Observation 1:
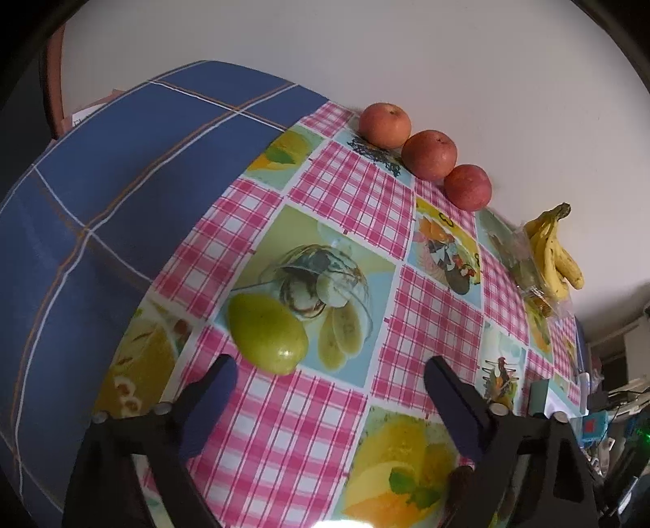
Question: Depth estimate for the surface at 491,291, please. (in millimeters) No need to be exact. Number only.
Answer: 270

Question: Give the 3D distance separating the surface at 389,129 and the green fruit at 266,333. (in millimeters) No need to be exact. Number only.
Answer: 292

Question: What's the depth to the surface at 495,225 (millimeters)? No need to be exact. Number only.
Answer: 368

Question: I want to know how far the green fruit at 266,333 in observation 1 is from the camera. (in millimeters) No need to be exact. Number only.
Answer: 127

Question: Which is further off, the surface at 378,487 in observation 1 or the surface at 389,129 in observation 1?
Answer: surface at 389,129 in observation 1

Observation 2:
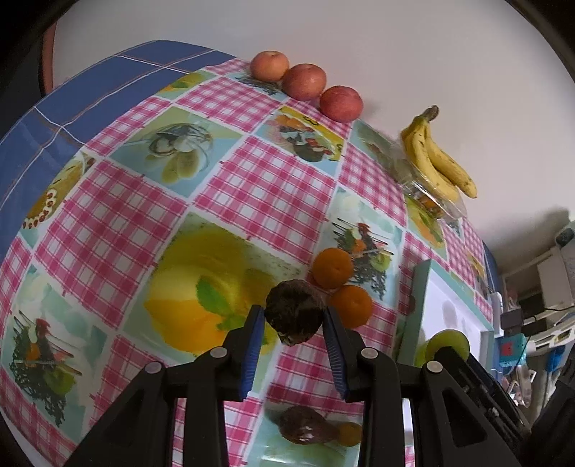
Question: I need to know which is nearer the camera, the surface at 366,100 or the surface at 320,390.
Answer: surface at 320,390

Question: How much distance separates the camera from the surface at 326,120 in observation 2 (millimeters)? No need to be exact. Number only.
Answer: 334

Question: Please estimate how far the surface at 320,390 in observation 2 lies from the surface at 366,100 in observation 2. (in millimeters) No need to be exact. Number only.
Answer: 495

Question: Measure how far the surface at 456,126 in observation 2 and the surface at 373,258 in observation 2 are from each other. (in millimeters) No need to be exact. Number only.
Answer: 383

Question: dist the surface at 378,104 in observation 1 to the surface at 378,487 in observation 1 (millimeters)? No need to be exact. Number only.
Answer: 415

